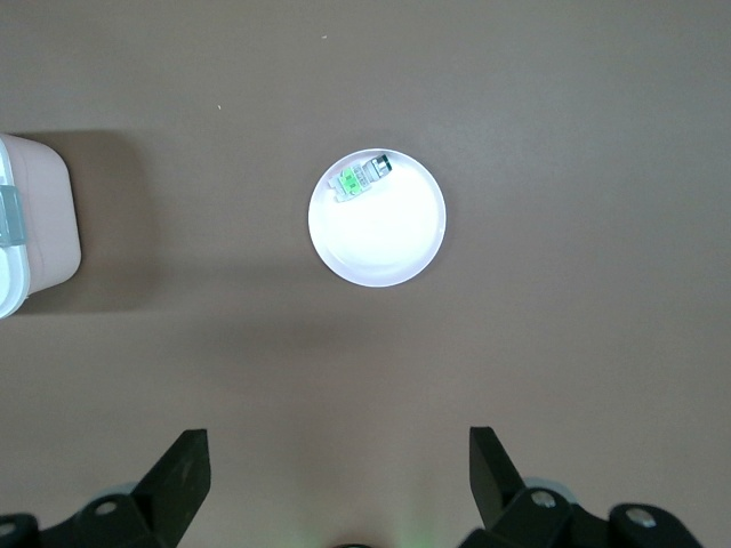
### Find the true width of the pink plate. Answer in cm.
19 centimeters

### How far into the scene is the white box, counting from the camera? Answer in cm.
53 centimeters

